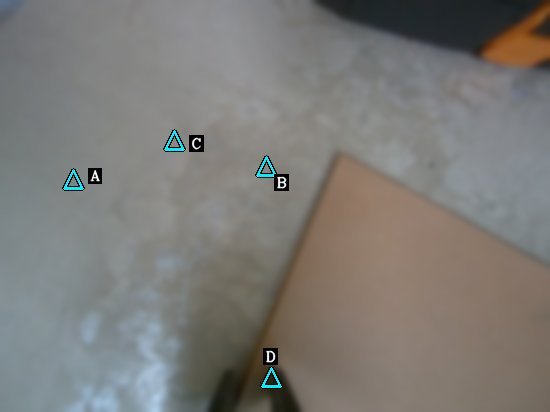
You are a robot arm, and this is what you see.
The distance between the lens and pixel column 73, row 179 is 9.2 cm.
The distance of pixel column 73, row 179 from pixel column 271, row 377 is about 11.3 cm.
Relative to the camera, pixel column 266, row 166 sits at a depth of 10.6 cm.
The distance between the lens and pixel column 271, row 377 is 9.4 cm.
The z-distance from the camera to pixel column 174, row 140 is 10.0 cm.
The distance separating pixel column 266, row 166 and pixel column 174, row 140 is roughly 4.3 cm.
